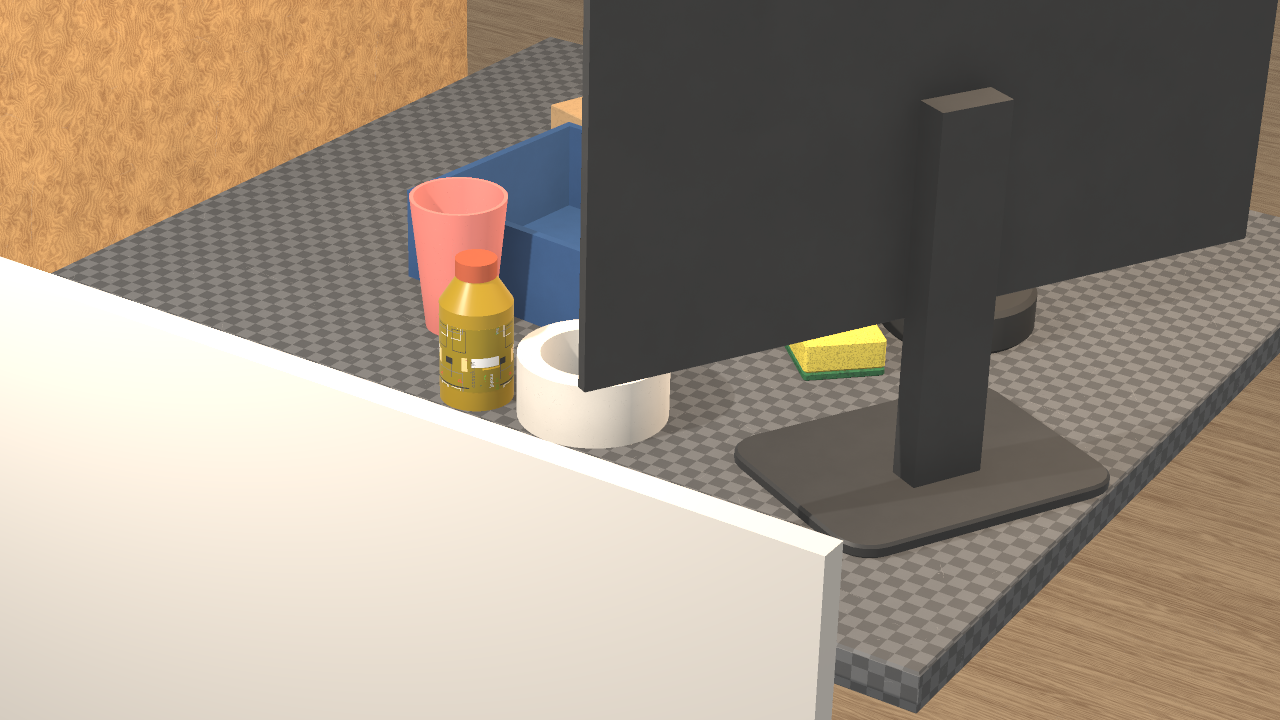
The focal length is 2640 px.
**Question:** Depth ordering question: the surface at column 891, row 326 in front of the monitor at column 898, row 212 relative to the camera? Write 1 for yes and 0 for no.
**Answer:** 0

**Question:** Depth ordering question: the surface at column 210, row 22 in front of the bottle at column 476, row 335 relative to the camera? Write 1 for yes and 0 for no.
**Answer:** 0

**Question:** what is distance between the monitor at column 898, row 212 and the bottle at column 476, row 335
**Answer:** 0.33 m

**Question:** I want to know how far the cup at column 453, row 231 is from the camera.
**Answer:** 1.94 m

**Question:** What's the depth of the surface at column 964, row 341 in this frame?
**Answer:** 1.75 m

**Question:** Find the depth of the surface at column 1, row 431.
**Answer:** 1.76 m

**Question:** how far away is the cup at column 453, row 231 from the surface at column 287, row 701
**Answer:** 0.41 m

